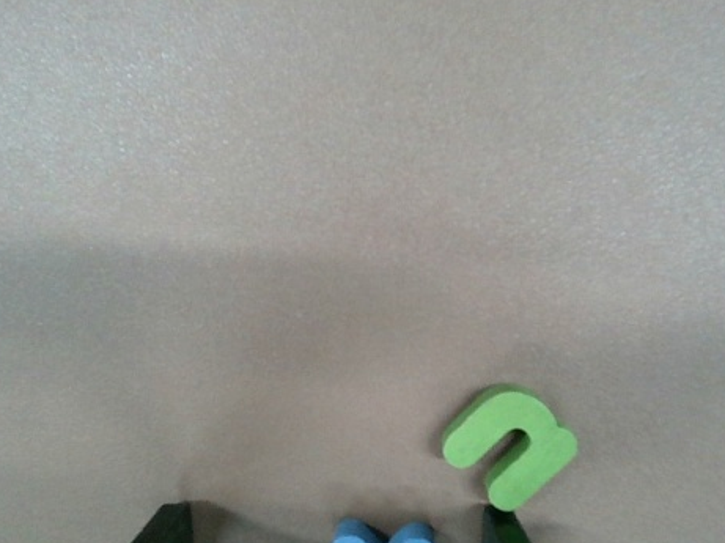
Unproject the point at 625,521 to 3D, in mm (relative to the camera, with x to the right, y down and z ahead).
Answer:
(62, 59, 138)

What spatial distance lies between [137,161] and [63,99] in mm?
22

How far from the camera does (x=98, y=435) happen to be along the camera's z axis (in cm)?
14.9

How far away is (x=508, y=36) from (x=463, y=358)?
7.1 centimetres

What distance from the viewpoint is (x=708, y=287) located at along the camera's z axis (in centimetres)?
13.4

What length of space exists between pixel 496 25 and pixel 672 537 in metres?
0.12

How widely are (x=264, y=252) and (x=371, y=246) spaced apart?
0.03 metres

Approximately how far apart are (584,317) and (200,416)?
9.3 centimetres

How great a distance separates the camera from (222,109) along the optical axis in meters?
0.14

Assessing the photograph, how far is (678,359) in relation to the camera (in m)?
0.14

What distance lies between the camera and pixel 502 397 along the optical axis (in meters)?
0.13

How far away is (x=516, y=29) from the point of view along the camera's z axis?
134mm

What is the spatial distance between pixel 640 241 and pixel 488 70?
51 mm

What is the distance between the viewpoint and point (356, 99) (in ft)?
0.45

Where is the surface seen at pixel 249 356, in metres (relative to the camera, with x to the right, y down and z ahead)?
(-0.027, 0.020, 0.144)

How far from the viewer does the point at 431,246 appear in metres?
0.14

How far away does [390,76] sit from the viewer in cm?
13.7

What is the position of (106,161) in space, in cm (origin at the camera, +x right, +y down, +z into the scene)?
(-5.9, -2.5, 14.4)
